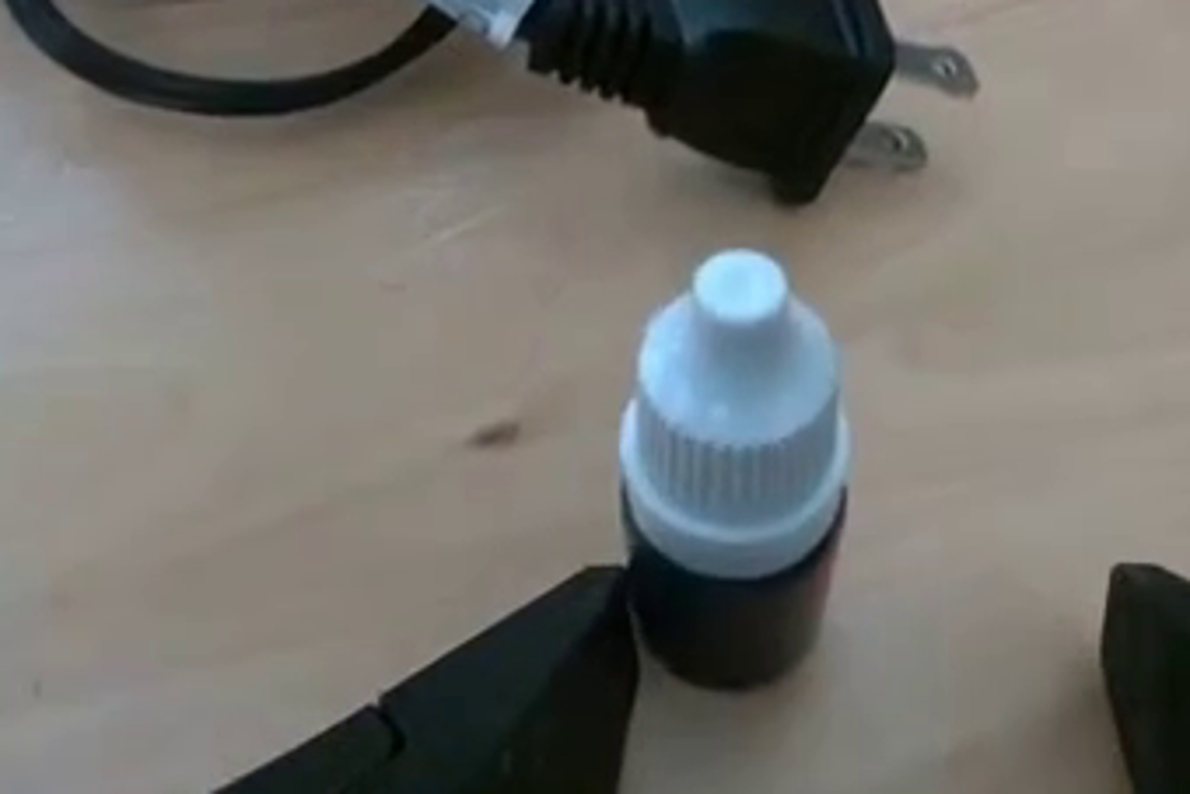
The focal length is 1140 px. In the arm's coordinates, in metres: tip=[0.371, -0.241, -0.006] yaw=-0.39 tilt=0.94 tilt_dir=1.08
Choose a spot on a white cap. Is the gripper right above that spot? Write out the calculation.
White cap: pixel (736, 431)
Where the gripper would land: (829, 618)
Error right in the picture ≈ -0.014 m
Error up in the picture ≈ -0.003 m
Picture right, in the arm's axes = (cos(yaw), sin(yaw)) = (cos(-0.39), sin(-0.39)) = (0.925, -0.380)
Picture up, in the arm's axes = (-sin(yaw), cos(yaw)) = (0.380, 0.925)
Move = error right × picture right + error up × picture up = -0.014 × (0.925, -0.380) + (-0.003) × (0.380, 0.925) = (-0.014, 0.003) m
New position = tip + move = (0.371, -0.241) + (-0.014, 0.003) = (0.357, -0.238) m
Distance to move = √((-0.014)² + 0.003²) = 0.014 m
Lined up (within 0.02 m)? 0.014 < 0.02, so yes
